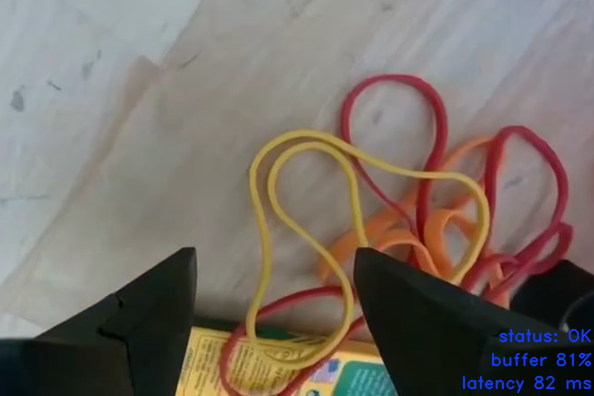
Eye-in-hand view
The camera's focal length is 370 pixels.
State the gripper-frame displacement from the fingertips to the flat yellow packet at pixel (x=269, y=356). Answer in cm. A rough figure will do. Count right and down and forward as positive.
[0, 4, 0]

